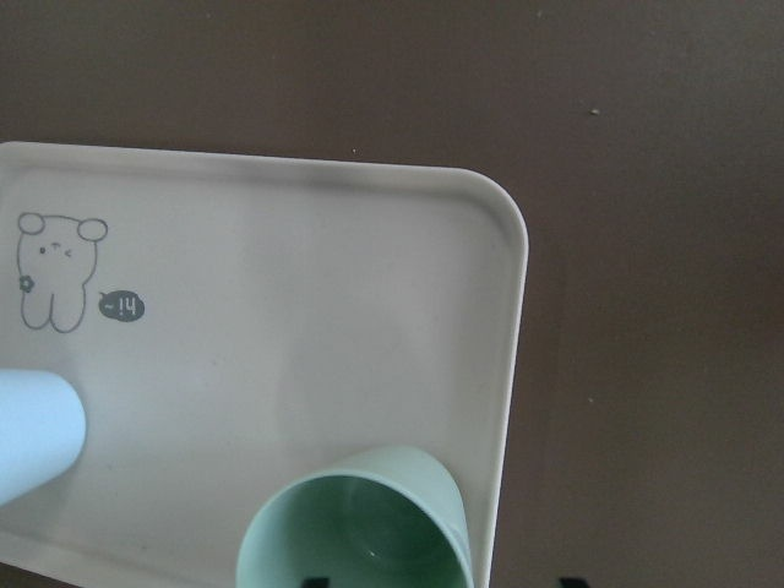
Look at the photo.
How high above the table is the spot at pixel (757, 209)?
about 0.0 cm
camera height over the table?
about 27.7 cm
